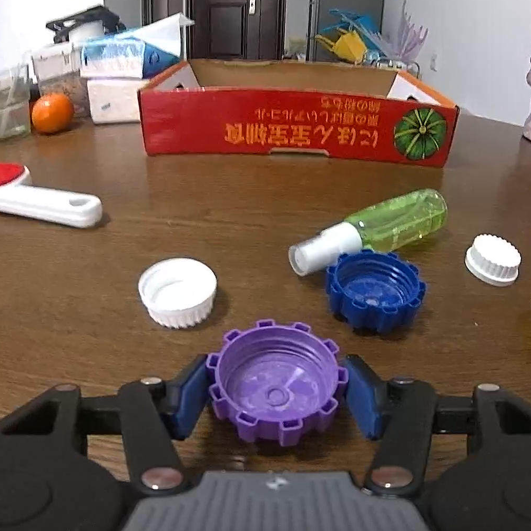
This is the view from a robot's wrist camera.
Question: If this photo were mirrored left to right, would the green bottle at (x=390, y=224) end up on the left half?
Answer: yes

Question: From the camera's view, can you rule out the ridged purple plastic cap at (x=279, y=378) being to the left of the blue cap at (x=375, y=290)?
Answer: no

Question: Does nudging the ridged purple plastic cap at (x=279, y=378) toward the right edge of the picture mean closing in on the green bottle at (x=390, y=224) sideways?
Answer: yes

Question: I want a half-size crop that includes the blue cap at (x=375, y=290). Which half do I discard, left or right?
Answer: left

